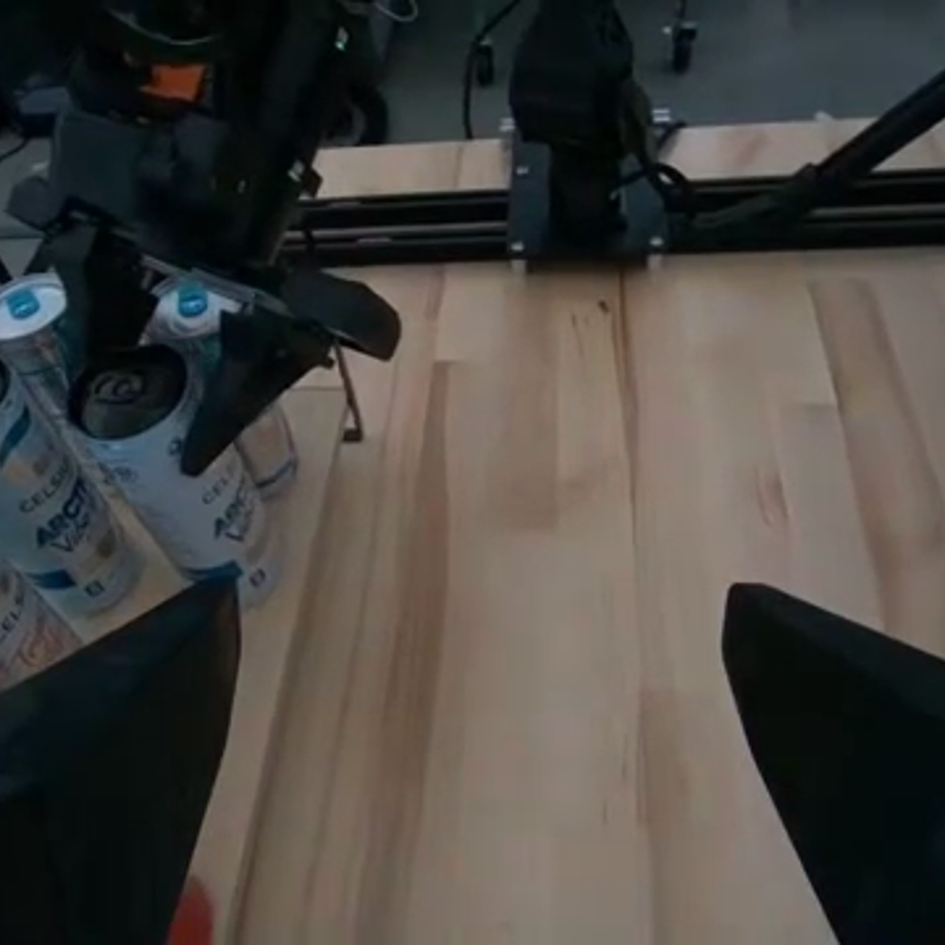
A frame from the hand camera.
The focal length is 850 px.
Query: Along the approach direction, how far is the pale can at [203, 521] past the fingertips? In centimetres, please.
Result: Roughly 27.6 cm.
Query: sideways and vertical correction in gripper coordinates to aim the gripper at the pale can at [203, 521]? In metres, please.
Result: Shift 0.118 m left and 0.100 m down.
